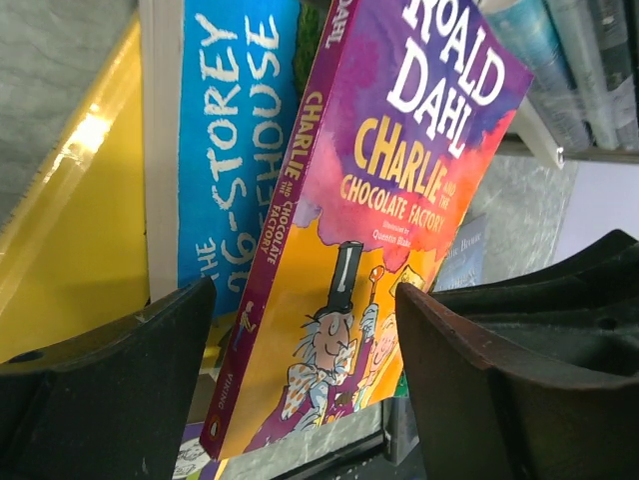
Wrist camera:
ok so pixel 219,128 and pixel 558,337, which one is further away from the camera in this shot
pixel 558,337

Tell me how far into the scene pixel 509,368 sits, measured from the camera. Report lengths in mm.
70 mm

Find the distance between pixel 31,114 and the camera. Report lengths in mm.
136 mm

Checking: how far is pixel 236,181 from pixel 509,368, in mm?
115 mm

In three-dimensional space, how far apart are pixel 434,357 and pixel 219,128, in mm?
104 mm

